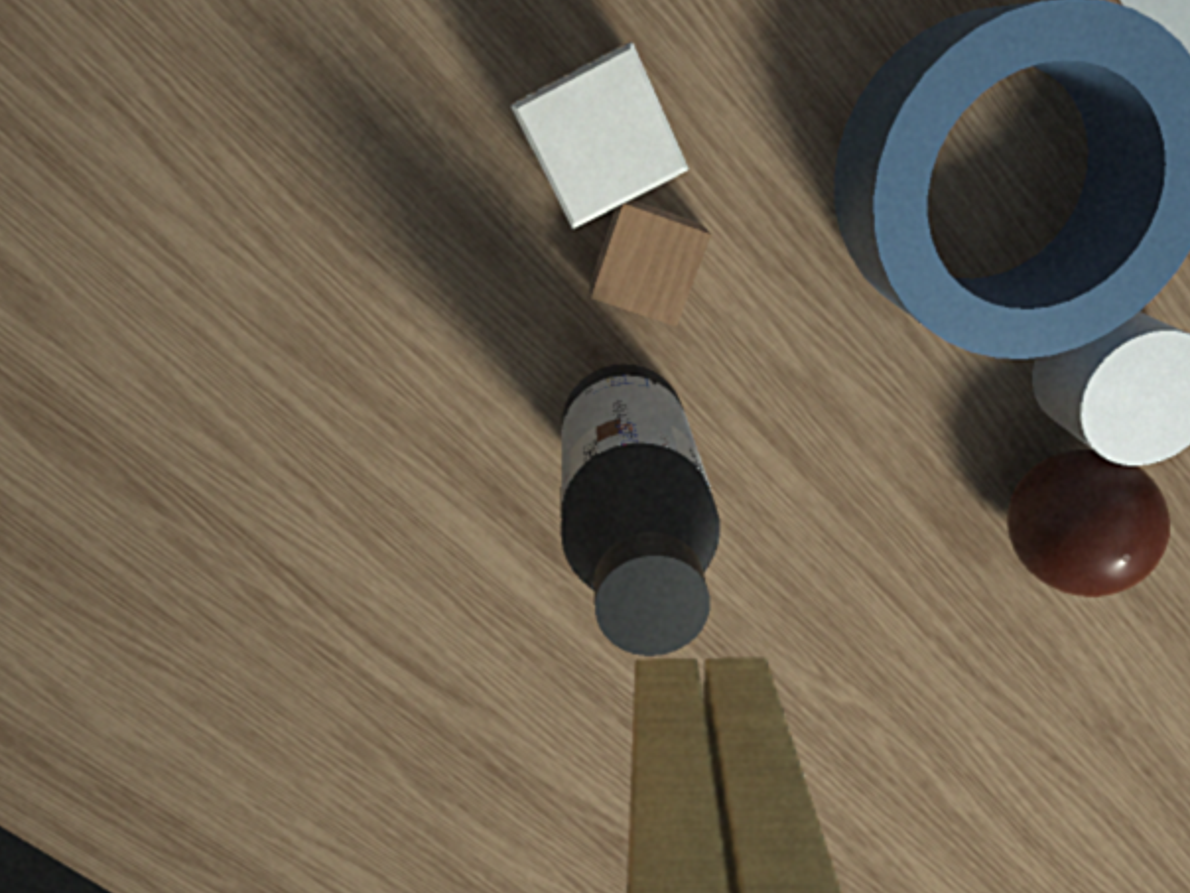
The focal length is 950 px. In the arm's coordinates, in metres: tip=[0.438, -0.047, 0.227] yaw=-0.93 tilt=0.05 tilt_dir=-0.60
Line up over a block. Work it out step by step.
Block: at (649, 261)
Where the gripper would land: (613, 292)
Offset right in the picture ≈ 0.013 m
Offset up in the picture ≈ 0.010 m
Picture right, in the arm's axes = (cos(yaw), sin(yaw)) = (cos(-0.93), sin(-0.93)) = (0.598, -0.802)
Picture up, in the arm's axes = (-sin(yaw), cos(yaw)) = (0.802, 0.598)
Move = offset right · picture right + offset up · picture up = 0.013 · (0.598, -0.802) + 0.010 · (0.802, 0.598) = (0.016, -0.004) m
Target = tip + move = (0.438, -0.047) + (0.016, -0.004) = (0.454, -0.051) m
Distance to move = √(0.016² + (-0.004)²) = 0.016 m
Lined up already (within 0.02 m)? 0.016 < 0.02, so yes
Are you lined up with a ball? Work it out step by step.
Ball: at (1088, 523)
Where the gripper would land: (613, 292)
Offset right in the picture ≈ 0.169 m
Offset up in the picture ≈ -0.081 m
Picture right, in the arm's axes = (cos(yaw), sin(yaw)) = (cos(-0.93), sin(-0.93)) = (0.598, -0.802)
Picture up, in the arm's axes = (-sin(yaw), cos(yaw)) = (0.802, 0.598)
Move = offset right · picture right + offset up · picture up = 0.169 · (0.598, -0.802) + (-0.081) · (0.802, 0.598) = (0.036, -0.184) m
Target = tip + move = (0.438, -0.047) + (0.036, -0.184) = (0.474, -0.231) m
Distance to move = √(0.036² + (-0.184)²) = 0.187 m
Lined up (within 0.02 m)? 0.187 ≥ 0.02, so no
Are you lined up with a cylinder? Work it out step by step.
Cylinder: at (1131, 391)
Where the gripper would land: (613, 292)
Offset right in the picture ≈ 0.183 m
Offset up in the picture ≈ -0.036 m
Picture right, in the arm's axes = (cos(yaw), sin(yaw)) = (cos(-0.93), sin(-0.93)) = (0.598, -0.802)
Picture up, in the arm's axes = (-sin(yaw), cos(yaw)) = (0.802, 0.598)
Move = offset right · picture right + offset up · picture up = 0.183 · (0.598, -0.802) + (-0.036) · (0.802, 0.598) = (0.081, -0.168) m
Target = tip + move = (0.438, -0.047) + (0.081, -0.168) = (0.519, -0.215) m
Distance to move = √(0.081² + (-0.168)²) = 0.187 m
Lined up (within 0.02 m)? 0.187 ≥ 0.02, so no
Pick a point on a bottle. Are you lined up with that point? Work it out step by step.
Bottle: at (637, 509)
Where the gripper would land: (613, 292)
Offset right in the picture ≈ 0.002 m
Offset up in the picture ≈ -0.040 m
Picture right, in the arm's axes = (cos(yaw), sin(yaw)) = (cos(-0.93), sin(-0.93)) = (0.598, -0.802)
Picture up, in the arm's axes = (-sin(yaw), cos(yaw)) = (0.802, 0.598)
Move = offset right · picture right + offset up · picture up = 0.002 · (0.598, -0.802) + (-0.040) · (0.802, 0.598) = (-0.031, -0.026) m
Target = tip + move = (0.438, -0.047) + (-0.031, -0.026) = (0.407, -0.073) m
Distance to move = √((-0.031)² + (-0.026)²) = 0.040 m
Lined up (within 0.02 m)? 0.040 ≥ 0.02, so no
